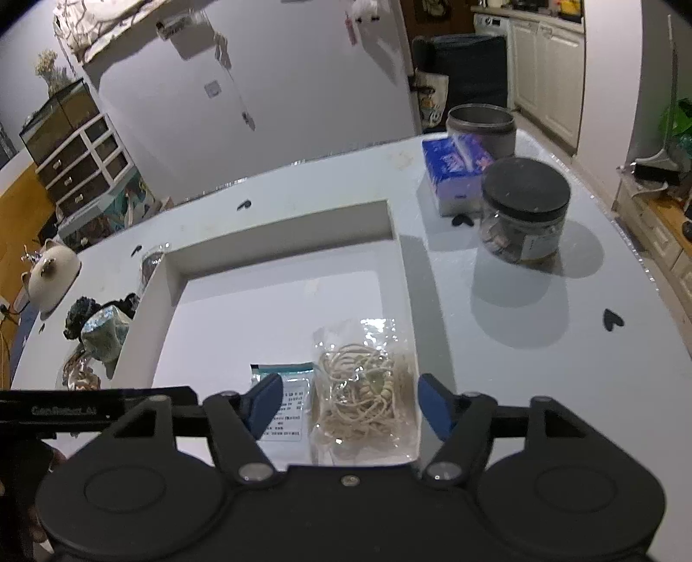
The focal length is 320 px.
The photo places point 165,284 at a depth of three hundred ninety-two millimetres.
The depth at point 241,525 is forty millimetres.
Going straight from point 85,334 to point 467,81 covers one thousand three hundred thirty-nine millimetres.
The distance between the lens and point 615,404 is one hundred ninety-eight millimetres.
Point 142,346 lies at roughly three hundred thirty-four millimetres from the camera.
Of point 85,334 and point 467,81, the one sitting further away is point 467,81.
